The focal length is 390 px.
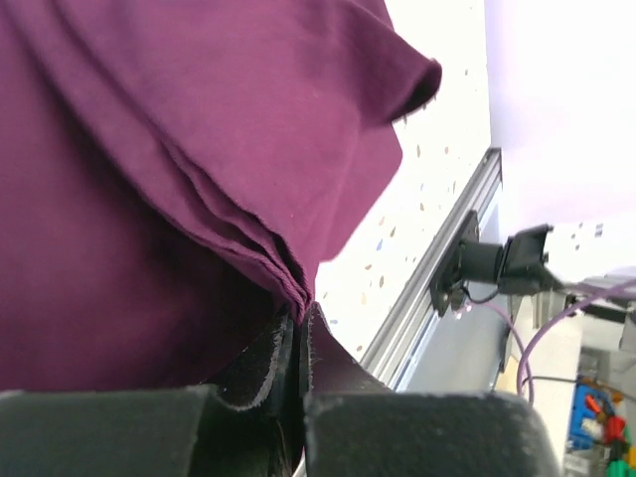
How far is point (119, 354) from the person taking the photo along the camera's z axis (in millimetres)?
149

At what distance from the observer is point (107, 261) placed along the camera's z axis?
0.14m

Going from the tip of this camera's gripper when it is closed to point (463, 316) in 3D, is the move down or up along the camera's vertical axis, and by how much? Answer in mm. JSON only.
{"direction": "down", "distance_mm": 111}

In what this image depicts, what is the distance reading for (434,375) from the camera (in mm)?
600

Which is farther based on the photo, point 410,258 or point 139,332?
point 410,258

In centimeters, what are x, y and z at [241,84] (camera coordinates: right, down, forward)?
(-3.5, -6.6, 16.2)

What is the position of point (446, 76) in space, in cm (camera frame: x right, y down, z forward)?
(16.4, -22.3, 51.7)

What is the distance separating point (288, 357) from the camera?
0.305 feet

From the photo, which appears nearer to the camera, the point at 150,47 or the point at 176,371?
the point at 150,47

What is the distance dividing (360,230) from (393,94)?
6.50 inches

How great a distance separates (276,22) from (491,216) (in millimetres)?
702

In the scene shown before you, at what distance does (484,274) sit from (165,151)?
52.7 cm

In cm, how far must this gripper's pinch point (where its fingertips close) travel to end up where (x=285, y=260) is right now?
1.9

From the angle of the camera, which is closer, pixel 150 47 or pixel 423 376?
pixel 150 47

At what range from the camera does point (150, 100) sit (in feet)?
0.44

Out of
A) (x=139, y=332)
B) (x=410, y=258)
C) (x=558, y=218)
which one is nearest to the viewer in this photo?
(x=139, y=332)

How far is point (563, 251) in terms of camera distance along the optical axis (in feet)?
1.56

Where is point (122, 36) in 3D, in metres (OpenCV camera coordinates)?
(-0.069, -0.070, 0.131)

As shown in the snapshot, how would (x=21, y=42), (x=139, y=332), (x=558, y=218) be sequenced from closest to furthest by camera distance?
(x=21, y=42)
(x=139, y=332)
(x=558, y=218)

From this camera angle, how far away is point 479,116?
65.9 cm

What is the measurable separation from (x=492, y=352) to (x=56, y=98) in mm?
1012

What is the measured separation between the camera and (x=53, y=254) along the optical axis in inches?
5.23

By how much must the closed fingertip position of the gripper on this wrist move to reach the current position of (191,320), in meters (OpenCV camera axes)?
(-0.049, 0.009, 0.018)

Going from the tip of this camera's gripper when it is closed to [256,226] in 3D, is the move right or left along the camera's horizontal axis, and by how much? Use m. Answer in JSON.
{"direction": "left", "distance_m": 0.018}

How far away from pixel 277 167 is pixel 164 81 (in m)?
0.06

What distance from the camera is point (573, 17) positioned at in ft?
1.93

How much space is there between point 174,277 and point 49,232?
47 mm
